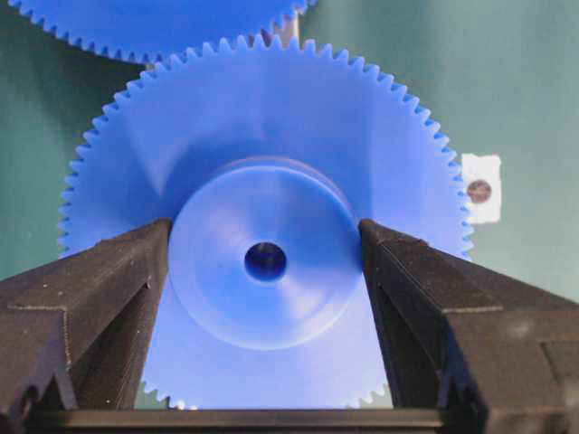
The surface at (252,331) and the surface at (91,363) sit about 5 cm from each other.
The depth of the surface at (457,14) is 22 cm.
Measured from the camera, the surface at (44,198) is 25 cm away.
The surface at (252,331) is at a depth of 17 cm.
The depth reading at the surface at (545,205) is 24 cm.
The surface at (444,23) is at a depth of 22 cm.
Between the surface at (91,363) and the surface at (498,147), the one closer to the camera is the surface at (91,363).
